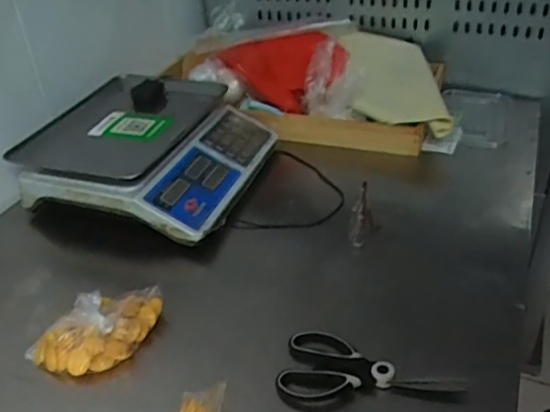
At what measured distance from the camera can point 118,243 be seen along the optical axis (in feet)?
2.93

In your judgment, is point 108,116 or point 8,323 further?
point 108,116

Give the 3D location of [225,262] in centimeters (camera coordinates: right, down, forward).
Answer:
(-7.2, 8.3, 82.2)

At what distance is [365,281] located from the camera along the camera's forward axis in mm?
742

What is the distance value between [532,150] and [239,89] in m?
0.55

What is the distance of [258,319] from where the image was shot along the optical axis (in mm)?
724

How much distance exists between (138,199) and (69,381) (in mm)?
258

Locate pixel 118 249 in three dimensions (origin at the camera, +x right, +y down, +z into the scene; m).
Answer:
(-0.250, 0.070, 0.897)

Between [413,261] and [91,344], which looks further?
[413,261]

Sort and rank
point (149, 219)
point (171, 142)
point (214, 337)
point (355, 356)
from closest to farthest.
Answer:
point (355, 356) → point (214, 337) → point (149, 219) → point (171, 142)

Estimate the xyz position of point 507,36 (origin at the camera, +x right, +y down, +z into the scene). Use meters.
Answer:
(0.480, -0.350, 1.144)

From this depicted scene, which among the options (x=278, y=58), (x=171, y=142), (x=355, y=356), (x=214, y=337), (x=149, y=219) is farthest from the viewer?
(x=278, y=58)

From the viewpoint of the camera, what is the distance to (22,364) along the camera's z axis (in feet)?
2.15

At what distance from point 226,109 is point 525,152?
0.55 metres

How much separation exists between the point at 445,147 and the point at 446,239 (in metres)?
0.24

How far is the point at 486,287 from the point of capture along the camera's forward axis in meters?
0.73

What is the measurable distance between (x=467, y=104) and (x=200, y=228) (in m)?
0.65

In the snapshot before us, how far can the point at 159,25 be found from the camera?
1.31 m

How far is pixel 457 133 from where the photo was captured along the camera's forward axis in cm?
99.7

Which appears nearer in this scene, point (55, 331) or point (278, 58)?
point (55, 331)

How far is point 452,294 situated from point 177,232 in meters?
0.38

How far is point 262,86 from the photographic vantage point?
1006mm

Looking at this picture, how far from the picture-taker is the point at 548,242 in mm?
1332
